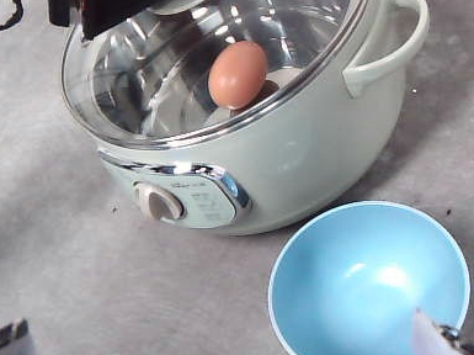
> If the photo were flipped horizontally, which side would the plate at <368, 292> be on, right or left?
Left.
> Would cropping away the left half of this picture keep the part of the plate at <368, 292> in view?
Yes.
